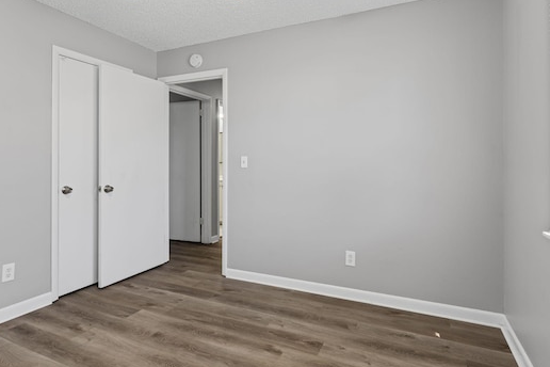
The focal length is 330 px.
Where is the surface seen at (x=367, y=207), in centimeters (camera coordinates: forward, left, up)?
(289, -78, -20)

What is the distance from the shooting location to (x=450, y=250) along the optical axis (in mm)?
2645

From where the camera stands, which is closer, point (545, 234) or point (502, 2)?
point (545, 234)

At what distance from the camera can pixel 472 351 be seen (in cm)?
218

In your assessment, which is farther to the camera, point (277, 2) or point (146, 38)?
point (146, 38)

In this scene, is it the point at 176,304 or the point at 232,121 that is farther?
the point at 232,121

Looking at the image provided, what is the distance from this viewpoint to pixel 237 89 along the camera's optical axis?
338cm

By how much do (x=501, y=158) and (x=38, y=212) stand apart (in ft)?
11.8

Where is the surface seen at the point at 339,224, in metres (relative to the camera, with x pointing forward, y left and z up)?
(3.00, -0.57, -0.36)

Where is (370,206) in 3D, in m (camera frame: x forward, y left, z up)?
(2.88, -0.81, -0.19)

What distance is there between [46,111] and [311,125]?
2.28 m

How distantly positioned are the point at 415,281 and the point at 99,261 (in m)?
2.79

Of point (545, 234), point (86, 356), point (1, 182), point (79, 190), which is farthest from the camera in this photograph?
point (79, 190)

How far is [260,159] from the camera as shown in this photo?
330 centimetres

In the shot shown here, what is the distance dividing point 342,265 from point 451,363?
1.10m

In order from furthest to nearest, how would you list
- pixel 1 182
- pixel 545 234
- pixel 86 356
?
pixel 1 182
pixel 86 356
pixel 545 234

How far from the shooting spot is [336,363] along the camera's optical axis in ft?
6.66

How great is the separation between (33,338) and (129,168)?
1.66 meters

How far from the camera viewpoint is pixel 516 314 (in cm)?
221

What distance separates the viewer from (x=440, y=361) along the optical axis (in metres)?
2.08

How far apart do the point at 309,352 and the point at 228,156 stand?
2.00 metres

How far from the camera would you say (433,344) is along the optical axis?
2268 mm

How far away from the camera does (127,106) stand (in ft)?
10.7
